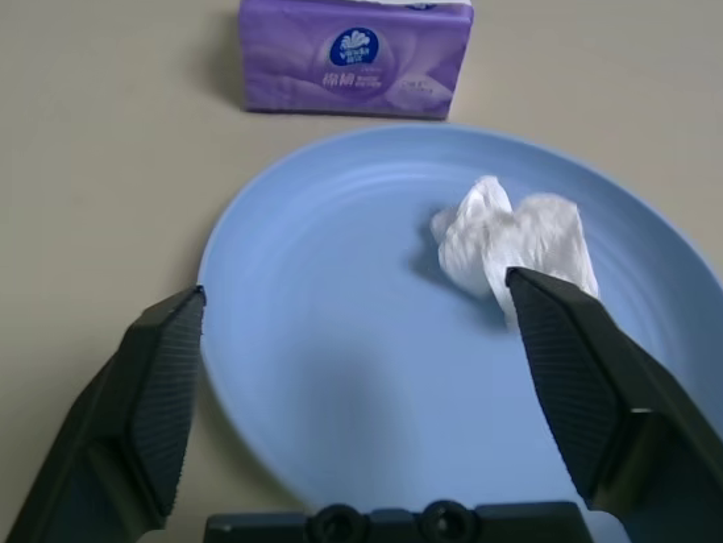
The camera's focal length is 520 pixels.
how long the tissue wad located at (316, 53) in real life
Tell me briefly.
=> 0.119 metres or so.
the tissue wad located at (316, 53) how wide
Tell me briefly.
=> Approximately 0.060 metres.
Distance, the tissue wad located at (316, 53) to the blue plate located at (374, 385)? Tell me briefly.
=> Around 0.179 metres.
